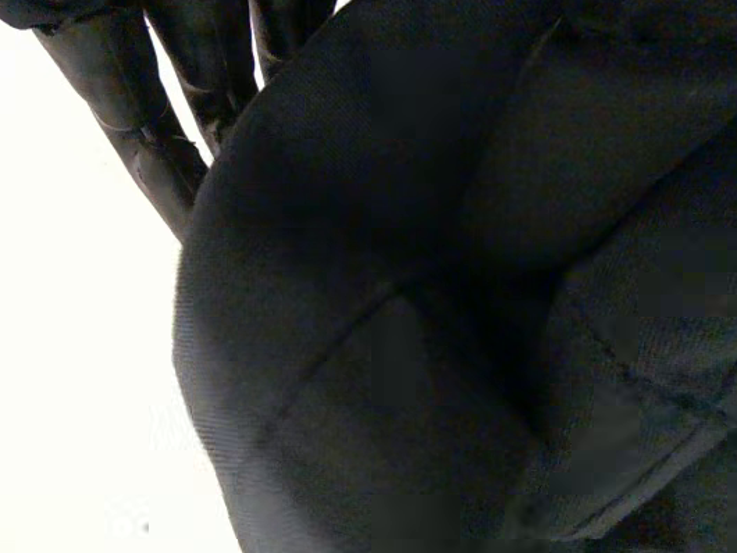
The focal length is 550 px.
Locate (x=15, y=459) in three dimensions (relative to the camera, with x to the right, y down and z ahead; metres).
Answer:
(-0.296, 0.154, 0.450)

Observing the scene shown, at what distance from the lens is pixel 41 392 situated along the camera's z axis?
0.462 m

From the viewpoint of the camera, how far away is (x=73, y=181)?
1.588 feet

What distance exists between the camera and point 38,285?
1.538 feet

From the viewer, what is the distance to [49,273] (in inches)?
18.59

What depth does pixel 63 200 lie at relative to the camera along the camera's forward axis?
480 millimetres

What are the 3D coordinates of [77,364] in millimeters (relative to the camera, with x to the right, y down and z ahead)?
(-255, 77, 474)

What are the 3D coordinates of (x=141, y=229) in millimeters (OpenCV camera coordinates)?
(-209, -43, 503)

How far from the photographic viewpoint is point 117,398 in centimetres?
48.5

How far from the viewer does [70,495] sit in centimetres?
46.4

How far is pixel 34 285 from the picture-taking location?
46.8 cm

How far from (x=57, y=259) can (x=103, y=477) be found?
0.197m

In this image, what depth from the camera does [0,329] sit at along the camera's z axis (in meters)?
0.454
